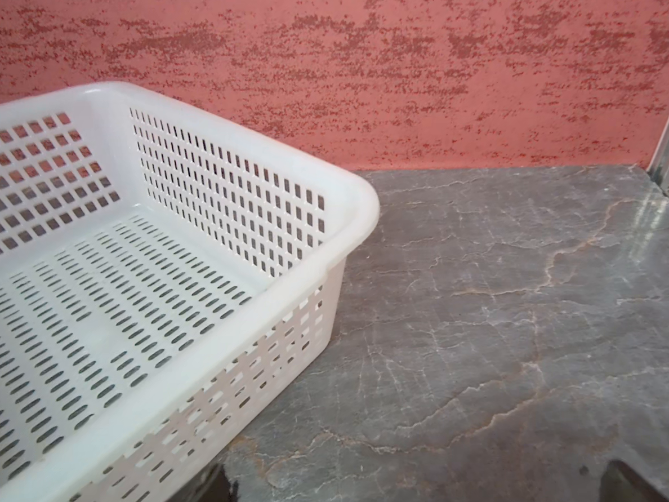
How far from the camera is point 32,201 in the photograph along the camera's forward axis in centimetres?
34.8

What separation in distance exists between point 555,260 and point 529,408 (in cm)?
13.6

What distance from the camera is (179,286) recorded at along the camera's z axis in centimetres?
32.6

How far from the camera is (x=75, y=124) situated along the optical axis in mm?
355

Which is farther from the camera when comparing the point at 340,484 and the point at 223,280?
the point at 223,280

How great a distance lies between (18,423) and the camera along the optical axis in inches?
10.13

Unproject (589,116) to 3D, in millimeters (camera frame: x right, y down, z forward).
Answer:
(286, -142, 384)

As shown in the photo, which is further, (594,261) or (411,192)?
(411,192)

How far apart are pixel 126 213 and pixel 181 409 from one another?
26.8 centimetres

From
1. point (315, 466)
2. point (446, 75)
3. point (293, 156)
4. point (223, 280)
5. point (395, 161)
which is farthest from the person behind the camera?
point (395, 161)

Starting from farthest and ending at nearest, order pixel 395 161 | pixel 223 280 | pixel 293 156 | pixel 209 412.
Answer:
pixel 395 161 → pixel 223 280 → pixel 293 156 → pixel 209 412

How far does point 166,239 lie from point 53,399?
14.5 cm

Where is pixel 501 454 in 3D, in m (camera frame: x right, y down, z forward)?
(0.091, 0.104, 0.189)

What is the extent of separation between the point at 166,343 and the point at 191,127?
0.140 meters

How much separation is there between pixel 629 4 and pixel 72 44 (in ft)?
1.807

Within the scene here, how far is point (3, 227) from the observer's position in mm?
349

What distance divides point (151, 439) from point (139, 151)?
0.829 ft

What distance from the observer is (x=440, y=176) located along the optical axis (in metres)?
0.409

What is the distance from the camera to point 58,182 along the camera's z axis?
0.364 meters

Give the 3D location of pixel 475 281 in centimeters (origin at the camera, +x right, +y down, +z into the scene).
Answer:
(11.3, 2.3, 28.6)

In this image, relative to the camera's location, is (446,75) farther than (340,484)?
Yes

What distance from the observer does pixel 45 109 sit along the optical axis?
0.348m

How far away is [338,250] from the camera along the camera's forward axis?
174 mm
